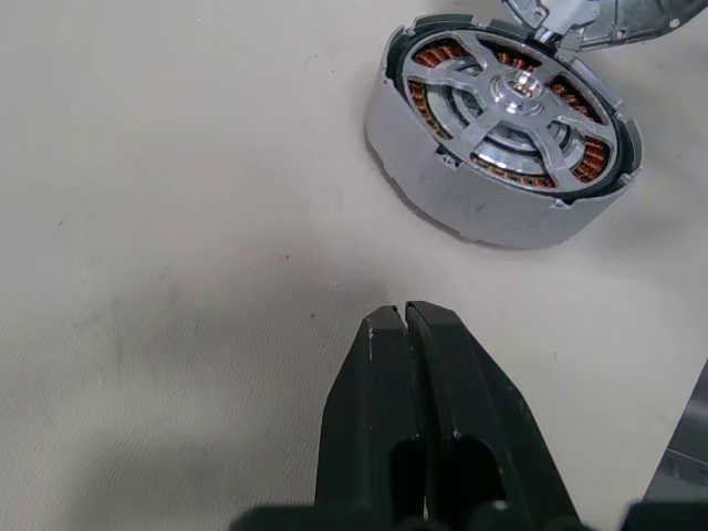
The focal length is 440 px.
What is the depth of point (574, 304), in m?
0.136
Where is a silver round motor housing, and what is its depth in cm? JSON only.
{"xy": [500, 135], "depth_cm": 13.6}
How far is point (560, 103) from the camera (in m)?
0.149
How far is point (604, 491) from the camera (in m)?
0.108
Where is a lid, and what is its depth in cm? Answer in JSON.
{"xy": [571, 24], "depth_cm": 16.3}
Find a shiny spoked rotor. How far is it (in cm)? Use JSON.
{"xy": [510, 113], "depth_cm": 13.9}
